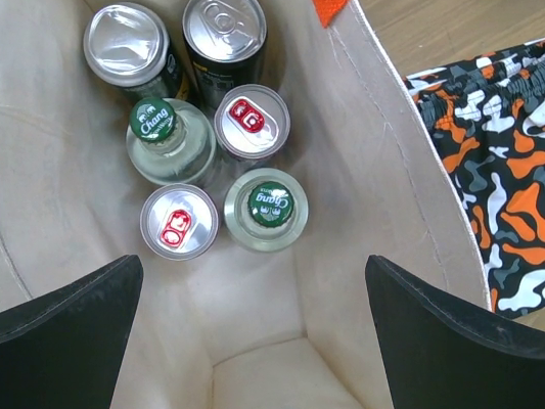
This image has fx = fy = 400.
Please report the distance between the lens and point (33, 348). Close to 8.2 cm.
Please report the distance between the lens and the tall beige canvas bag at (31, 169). Close to 19.8 cm.
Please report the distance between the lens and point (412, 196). Close to 18.8 cm.
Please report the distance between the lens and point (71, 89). Close to 24.6 cm.
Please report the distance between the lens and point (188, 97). Close to 33.8 cm.
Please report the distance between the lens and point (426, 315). Close to 9.2 cm.
